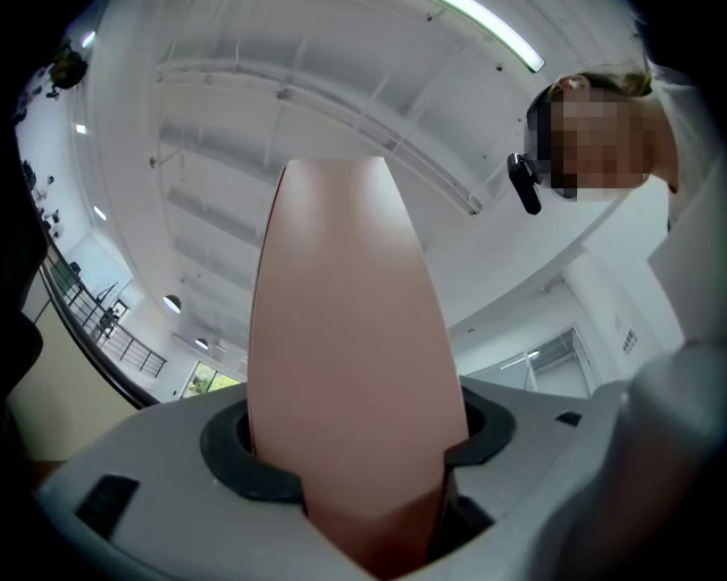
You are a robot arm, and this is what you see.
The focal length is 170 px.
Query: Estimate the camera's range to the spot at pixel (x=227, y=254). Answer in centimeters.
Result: 303.2cm.
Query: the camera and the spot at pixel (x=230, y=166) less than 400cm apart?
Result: Yes.
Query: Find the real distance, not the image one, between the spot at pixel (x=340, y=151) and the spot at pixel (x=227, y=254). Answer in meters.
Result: 3.045m.
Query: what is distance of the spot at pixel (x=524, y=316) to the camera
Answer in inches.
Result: 88.7in.
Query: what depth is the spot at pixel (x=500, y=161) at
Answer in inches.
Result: 53.9in.
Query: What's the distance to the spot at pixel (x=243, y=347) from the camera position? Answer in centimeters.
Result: 470.1cm.
